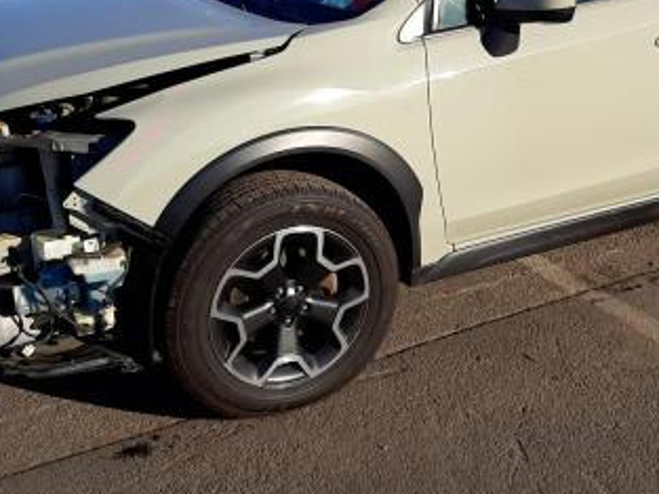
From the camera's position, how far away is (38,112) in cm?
334

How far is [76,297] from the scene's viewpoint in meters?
3.34

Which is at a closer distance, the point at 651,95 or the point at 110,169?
the point at 110,169

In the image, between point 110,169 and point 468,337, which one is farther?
point 468,337

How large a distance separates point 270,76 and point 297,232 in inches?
18.6

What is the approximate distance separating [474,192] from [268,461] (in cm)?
109

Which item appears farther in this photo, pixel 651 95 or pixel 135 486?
pixel 651 95

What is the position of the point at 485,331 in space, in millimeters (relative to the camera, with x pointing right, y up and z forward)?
(574, -310, 4149)

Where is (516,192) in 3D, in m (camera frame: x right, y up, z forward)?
(0.63, 0.18, 3.78)

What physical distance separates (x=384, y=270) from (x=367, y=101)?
537 mm

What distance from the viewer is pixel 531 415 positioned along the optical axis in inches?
140

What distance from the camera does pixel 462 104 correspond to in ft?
11.7

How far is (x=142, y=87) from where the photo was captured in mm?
3340

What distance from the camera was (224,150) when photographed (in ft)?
10.8

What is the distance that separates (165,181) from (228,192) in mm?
194

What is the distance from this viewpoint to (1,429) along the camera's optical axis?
3637 mm

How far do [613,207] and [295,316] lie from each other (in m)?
1.30

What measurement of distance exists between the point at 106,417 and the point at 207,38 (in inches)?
48.4

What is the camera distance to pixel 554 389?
146 inches

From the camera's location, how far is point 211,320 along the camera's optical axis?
133 inches

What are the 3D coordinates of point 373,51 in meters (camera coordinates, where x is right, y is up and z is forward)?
(0.14, 0.61, 3.47)
